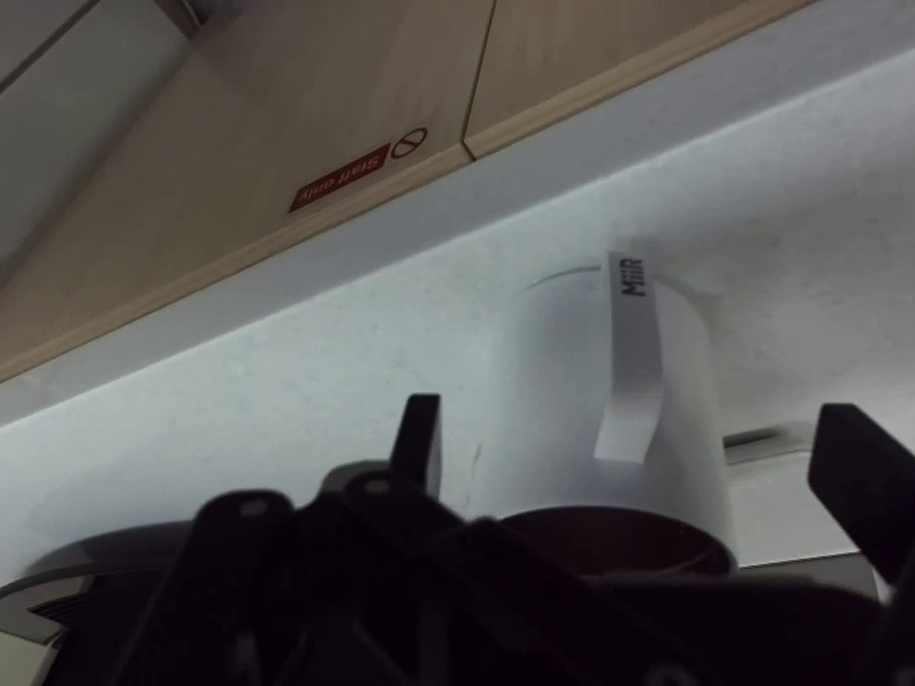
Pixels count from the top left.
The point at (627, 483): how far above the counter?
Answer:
0.085 metres
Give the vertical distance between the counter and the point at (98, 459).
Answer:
0.000 metres
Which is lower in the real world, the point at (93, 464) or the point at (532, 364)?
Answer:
the point at (93, 464)
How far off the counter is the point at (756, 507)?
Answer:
0.021 metres
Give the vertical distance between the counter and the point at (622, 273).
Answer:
0.021 metres
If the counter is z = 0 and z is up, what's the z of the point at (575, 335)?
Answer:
0.033 metres
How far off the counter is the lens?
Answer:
0.189 metres
